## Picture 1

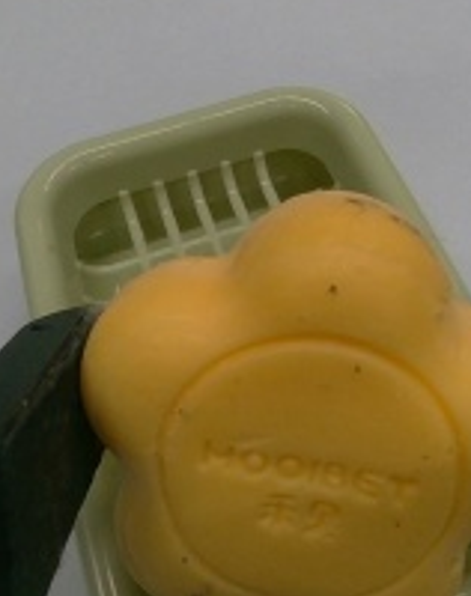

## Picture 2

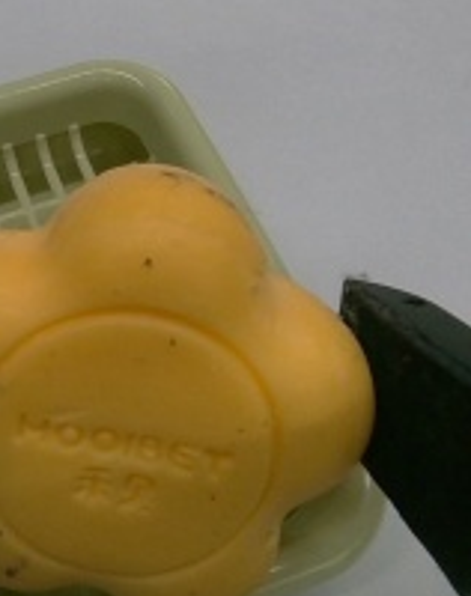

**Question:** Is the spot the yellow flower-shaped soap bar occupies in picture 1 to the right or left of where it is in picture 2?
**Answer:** right

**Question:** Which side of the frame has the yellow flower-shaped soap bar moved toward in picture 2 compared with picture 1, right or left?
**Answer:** left

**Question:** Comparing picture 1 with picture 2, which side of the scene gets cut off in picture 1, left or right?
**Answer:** right

